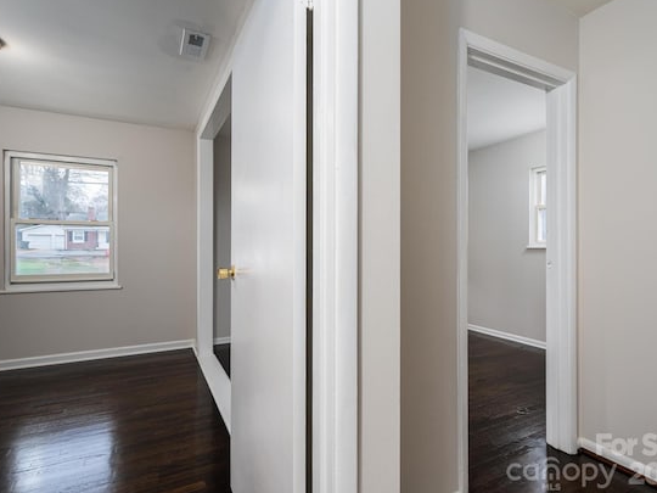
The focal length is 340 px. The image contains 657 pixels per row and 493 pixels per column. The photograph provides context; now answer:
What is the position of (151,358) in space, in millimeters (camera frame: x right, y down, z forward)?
(-1754, 1110, 3440)

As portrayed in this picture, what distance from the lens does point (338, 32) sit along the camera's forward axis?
73 cm

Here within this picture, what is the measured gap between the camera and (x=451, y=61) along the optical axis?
4.70 ft

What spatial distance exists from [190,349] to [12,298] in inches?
63.5

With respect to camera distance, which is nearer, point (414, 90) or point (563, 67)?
point (414, 90)

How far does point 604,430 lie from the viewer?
175 centimetres

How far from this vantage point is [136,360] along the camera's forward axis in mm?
3365

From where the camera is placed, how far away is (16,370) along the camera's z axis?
3083 millimetres

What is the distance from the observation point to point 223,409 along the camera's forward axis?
2305mm

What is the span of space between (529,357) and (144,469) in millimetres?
3385

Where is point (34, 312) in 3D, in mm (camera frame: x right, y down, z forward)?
(-2710, 606, 3212)

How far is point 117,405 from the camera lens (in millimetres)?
2425

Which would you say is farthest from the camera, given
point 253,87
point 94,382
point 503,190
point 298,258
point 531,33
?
point 503,190

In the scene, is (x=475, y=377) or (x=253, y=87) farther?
(x=475, y=377)

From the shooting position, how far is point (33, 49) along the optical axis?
7.16 ft

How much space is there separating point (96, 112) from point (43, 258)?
1467mm

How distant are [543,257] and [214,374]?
354 cm

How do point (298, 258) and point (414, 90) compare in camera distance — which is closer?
point (298, 258)

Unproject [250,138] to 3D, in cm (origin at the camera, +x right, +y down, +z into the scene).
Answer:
(-30, -42, 134)

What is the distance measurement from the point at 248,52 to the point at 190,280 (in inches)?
116

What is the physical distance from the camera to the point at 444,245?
4.69ft

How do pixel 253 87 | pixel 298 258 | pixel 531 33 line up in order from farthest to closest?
pixel 531 33, pixel 253 87, pixel 298 258

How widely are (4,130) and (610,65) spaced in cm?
454
